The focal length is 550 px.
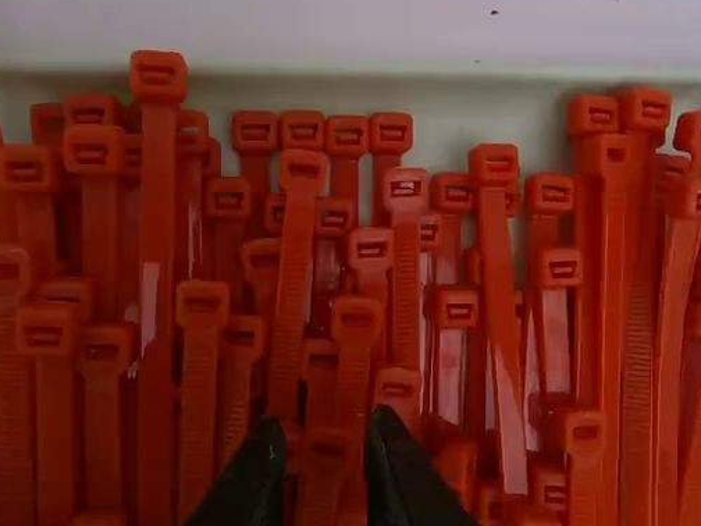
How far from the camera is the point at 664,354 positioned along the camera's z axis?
0.380 feet

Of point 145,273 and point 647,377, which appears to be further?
point 647,377

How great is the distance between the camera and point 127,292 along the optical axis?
9.7 cm

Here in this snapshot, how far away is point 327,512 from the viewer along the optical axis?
10.3 centimetres

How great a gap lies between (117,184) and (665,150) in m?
0.115

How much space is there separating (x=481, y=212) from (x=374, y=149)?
0.026 meters

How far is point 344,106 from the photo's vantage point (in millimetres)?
113

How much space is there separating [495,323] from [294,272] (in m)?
0.043

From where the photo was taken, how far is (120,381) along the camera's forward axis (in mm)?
95

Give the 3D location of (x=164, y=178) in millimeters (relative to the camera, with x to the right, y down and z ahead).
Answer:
(-33, -15, 96)

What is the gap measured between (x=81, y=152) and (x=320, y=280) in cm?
5.0

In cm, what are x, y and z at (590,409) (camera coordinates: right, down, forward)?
(4.8, 2.9, 11.1)

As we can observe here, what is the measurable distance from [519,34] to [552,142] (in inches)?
1.08

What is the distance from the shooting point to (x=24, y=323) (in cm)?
8.4

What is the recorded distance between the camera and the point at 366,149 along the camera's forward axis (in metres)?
0.113

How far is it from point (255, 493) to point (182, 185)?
0.057 m

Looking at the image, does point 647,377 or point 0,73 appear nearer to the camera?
point 0,73

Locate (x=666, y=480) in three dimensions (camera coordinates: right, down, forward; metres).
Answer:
(0.066, 0.046, 0.118)

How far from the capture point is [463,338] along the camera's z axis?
11.5 cm

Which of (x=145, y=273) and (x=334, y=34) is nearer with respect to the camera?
(x=145, y=273)

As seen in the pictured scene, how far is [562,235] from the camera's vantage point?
117 millimetres
